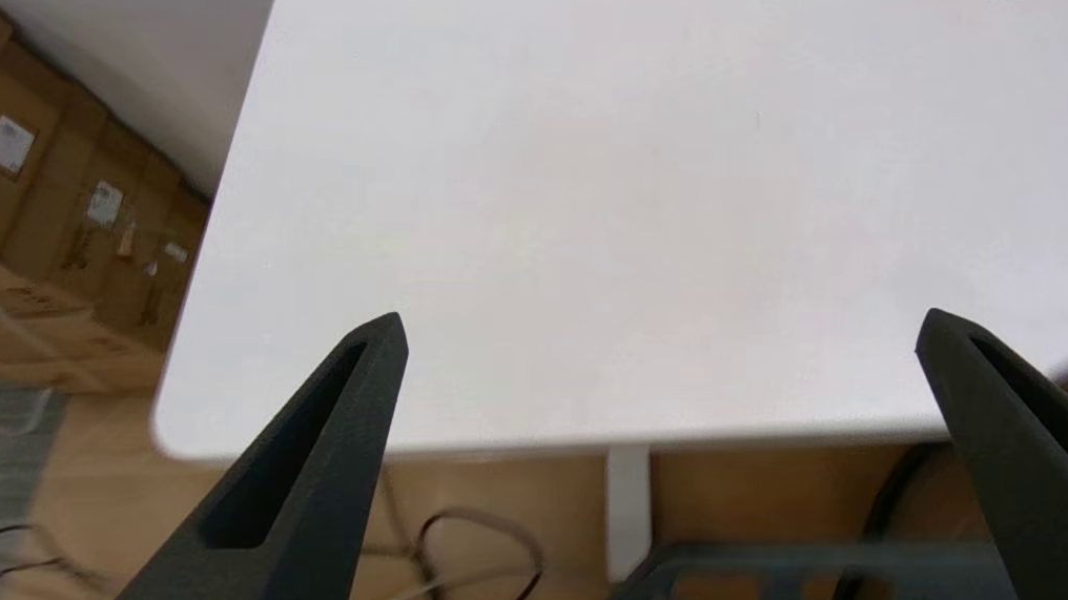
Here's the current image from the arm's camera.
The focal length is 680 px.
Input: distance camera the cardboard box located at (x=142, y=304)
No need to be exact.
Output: 43 inches
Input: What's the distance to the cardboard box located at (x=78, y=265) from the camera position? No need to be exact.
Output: 39 inches
